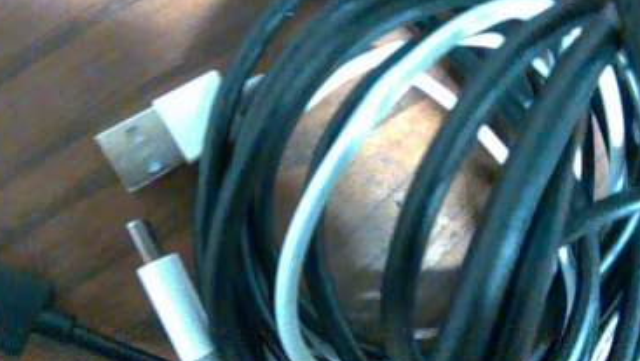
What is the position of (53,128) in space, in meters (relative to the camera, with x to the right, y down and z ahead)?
(-0.049, -0.009, 0.106)

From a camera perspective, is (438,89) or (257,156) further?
(438,89)

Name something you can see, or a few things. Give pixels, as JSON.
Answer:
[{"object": "cables", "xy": [478, 213]}]

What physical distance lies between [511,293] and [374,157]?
0.06 metres

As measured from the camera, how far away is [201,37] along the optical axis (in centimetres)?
11.4

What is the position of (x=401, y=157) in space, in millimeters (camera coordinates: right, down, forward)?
(18, -5, 126)

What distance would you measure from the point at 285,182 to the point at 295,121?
0.02 meters

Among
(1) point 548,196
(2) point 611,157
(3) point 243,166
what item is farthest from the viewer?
(2) point 611,157

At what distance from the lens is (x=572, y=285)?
114 millimetres

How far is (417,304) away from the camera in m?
0.12

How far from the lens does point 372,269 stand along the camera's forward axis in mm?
123

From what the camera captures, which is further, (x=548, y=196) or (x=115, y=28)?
(x=115, y=28)

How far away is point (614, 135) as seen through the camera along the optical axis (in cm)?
12.0

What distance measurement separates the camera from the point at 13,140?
104 millimetres

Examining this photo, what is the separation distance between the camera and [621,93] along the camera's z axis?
0.12 m

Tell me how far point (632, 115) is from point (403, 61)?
0.186ft

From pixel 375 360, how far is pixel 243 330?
0.093ft

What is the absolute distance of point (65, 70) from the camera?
107mm
